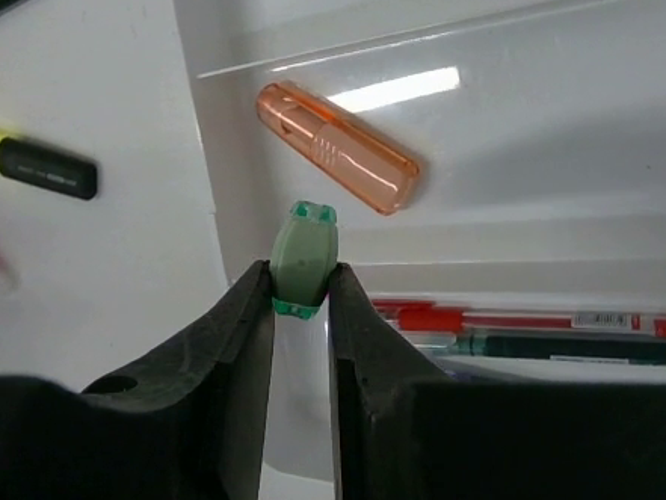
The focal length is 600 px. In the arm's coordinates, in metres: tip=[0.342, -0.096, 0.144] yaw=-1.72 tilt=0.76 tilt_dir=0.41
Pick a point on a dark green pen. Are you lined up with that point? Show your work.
Dark green pen: pixel (583, 349)
Going straight down, the gripper lands at: (444, 181)
Error right in the image ≈ 0.063 m
Error up in the image ≈ -0.064 m
Image right, in the arm's axes = (cos(yaw), sin(yaw)) = (cos(-1.72), sin(-1.72)) = (-0.149, -0.989)
Image up, in the arm's axes = (-sin(yaw), cos(yaw)) = (0.989, -0.149)
Move = error right × image right + error up × image up = 0.063 × (-0.149, -0.989) + (-0.064) × (0.989, -0.149) = (-0.073, -0.053) m
New position = tip + move = (0.342, -0.096) + (-0.073, -0.053) = (0.269, -0.149) m
Length of the move = √((-0.073)² + (-0.053)²) = 0.090 m
Lined up (within 0.02 m)? 0.090 ≥ 0.02, so no
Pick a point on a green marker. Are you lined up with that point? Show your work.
Green marker: pixel (307, 246)
Going straight down, the gripper lands at: (444, 181)
Error right in the image ≈ 0.006 m (measured in the arm's xy plane; from this camera angle, the point appears left of the landing spot)
Error up in the image ≈ 0.010 m (measured in the arm's xy plane; from this camera angle, the point appears below the landing spot)
Image right, in the arm's axes = (cos(yaw), sin(yaw)) = (cos(-1.72), sin(-1.72)) = (-0.149, -0.989)
Image up, in the arm's axes = (-sin(yaw), cos(yaw)) = (0.989, -0.149)
Move = error right × image right + error up × image up = 0.006 × (-0.149, -0.989) + 0.010 × (0.989, -0.149) = (0.009, -0.007) m
New position = tip + move = (0.342, -0.096) + (0.009, -0.007) = (0.351, -0.103) m
Length of the move = √(0.009² + (-0.007)²) = 0.011 m
Lined up (within 0.02 m)? 0.011 < 0.02, so yes
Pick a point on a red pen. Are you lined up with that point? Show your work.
Red pen: pixel (523, 322)
Going straight down, the gripper lands at: (444, 181)
Error right in the image ≈ 0.038 m
Error up in the image ≈ -0.058 m
Image right, in the arm's axes = (cos(yaw), sin(yaw)) = (cos(-1.72), sin(-1.72)) = (-0.149, -0.989)
Image up, in the arm's axes = (-sin(yaw), cos(yaw)) = (0.989, -0.149)
Move = error right × image right + error up × image up = 0.038 × (-0.149, -0.989) + (-0.058) × (0.989, -0.149) = (-0.063, -0.029) m
New position = tip + move = (0.342, -0.096) + (-0.063, -0.029) = (0.279, -0.125) m
Length of the move = √((-0.063)² + (-0.029)²) = 0.069 m
Lined up (within 0.02 m)? 0.069 ≥ 0.02, so no
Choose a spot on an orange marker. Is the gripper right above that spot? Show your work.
Orange marker: pixel (337, 148)
Going straight down, the gripper lands at: (444, 181)
Error right in the image ≈ -0.045 m
Error up in the image ≈ 0.013 m
Image right, in the arm's axes = (cos(yaw), sin(yaw)) = (cos(-1.72), sin(-1.72)) = (-0.149, -0.989)
Image up, in the arm's axes = (-sin(yaw), cos(yaw)) = (0.989, -0.149)
Move = error right × image right + error up × image up = -0.045 × (-0.149, -0.989) + 0.013 × (0.989, -0.149) = (0.020, 0.043) m
New position = tip + move = (0.342, -0.096) + (0.020, 0.043) = (0.362, -0.053) m
Length of the move = √(0.020² + 0.043²) = 0.047 m
Lined up (within 0.02 m)? 0.047 ≥ 0.02, so no
